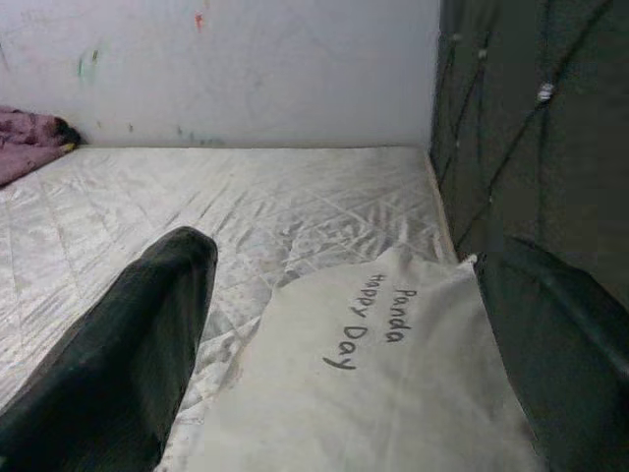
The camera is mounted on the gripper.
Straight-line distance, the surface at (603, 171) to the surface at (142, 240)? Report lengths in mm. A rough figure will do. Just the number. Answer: 846
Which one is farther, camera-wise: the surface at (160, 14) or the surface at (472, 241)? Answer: surface at (160, 14)
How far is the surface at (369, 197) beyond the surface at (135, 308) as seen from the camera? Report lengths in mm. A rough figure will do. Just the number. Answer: 937
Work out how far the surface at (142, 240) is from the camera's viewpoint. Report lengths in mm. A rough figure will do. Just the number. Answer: 888
